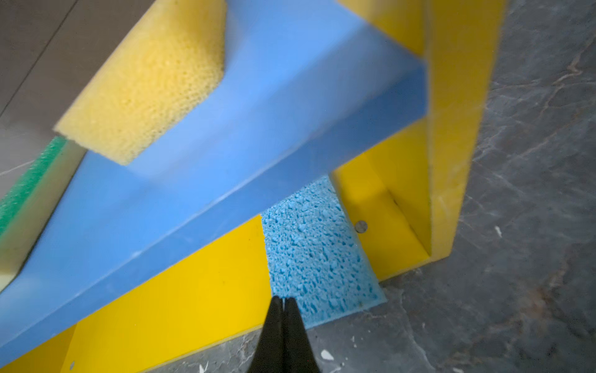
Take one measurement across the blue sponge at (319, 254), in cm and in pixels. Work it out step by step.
Actual span ≈ 7.4 cm
Endpoints: (270, 277), (357, 237)
Span in pixels = √((357 - 270)² + (277 - 237)²) = 96 px
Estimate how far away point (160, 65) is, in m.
0.073
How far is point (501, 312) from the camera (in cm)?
11.4
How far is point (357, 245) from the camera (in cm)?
14.2
